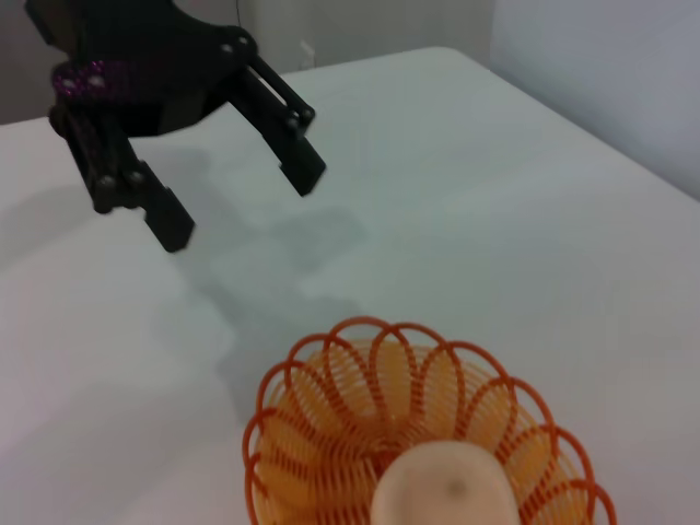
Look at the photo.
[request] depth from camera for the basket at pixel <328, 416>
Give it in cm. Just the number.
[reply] 33.0
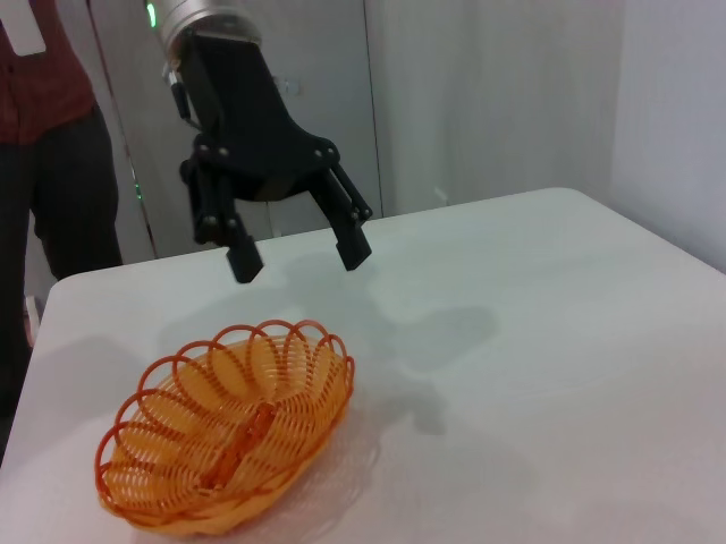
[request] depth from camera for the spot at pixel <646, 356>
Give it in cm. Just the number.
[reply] 54.0
